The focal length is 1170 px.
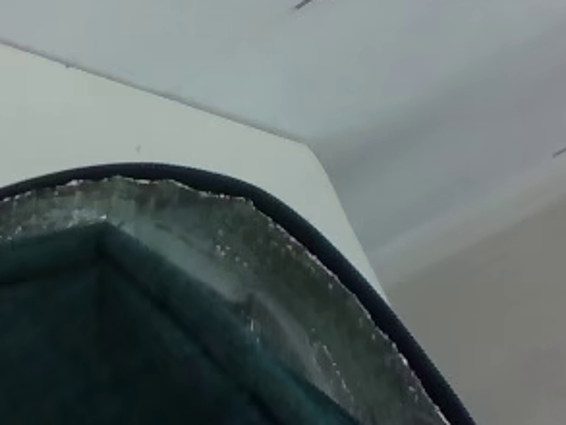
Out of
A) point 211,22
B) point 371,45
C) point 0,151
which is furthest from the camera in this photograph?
point 371,45

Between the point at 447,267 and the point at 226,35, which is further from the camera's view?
the point at 447,267

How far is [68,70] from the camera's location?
0.664 metres

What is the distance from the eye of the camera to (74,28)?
628 millimetres

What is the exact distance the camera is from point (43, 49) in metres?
0.634

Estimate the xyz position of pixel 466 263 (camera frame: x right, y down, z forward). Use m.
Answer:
(0.242, 0.069, 1.610)

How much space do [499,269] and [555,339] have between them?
11.3 centimetres

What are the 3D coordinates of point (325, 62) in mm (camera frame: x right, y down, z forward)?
(28, -103, 822)

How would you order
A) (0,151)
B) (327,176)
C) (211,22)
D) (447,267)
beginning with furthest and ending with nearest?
(447,267) → (327,176) → (211,22) → (0,151)

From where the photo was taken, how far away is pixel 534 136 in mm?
1227

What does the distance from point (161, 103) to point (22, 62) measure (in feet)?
0.496

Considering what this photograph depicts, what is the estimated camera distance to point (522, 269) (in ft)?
5.206

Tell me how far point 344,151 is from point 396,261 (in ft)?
1.695

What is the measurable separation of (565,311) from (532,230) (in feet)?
0.367

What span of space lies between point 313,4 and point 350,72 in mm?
143

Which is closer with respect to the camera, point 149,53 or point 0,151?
point 0,151

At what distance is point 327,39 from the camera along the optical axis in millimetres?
786

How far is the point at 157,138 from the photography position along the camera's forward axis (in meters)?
0.730

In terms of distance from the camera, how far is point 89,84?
2.234 feet

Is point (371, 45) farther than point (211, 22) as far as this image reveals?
Yes

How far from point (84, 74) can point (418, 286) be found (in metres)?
1.014

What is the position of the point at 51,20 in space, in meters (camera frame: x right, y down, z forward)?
(-0.120, -0.101, 0.608)

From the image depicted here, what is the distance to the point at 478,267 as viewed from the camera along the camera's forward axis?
160.5cm
